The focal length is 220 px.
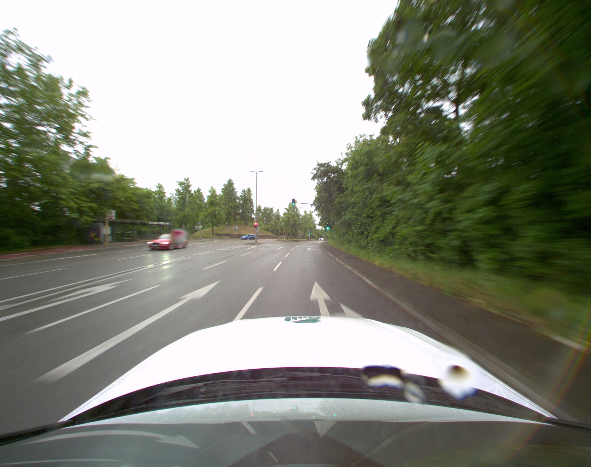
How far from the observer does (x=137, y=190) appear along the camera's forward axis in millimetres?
27413

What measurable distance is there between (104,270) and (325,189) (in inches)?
713

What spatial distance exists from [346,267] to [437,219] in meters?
4.39

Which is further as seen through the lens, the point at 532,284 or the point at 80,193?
the point at 80,193

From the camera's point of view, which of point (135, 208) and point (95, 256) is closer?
point (95, 256)

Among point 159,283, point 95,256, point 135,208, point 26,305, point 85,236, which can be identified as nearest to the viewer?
point 26,305

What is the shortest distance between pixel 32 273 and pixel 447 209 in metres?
15.1

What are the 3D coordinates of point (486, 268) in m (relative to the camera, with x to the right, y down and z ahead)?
(4.31, 0.83, 5.12)

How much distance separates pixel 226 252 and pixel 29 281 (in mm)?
10690

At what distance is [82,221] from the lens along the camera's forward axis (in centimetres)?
1958

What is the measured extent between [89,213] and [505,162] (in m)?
30.2

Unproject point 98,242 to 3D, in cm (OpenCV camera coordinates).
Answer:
(-2041, 100, 2242)

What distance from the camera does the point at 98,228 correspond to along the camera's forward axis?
22430 millimetres

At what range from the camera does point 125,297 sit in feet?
17.8

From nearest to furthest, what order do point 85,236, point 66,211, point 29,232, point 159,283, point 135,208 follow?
point 159,283 → point 29,232 → point 66,211 → point 85,236 → point 135,208

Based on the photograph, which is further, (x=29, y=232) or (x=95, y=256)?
(x=29, y=232)

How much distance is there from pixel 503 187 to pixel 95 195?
29.6 metres

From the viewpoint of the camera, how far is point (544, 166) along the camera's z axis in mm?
4389

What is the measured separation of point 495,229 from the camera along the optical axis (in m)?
5.19

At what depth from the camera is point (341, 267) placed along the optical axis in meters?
10.1

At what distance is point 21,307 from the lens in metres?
4.64

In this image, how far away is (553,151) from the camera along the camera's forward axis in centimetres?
401

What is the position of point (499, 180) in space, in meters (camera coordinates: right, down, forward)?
(4.66, -1.18, 5.15)
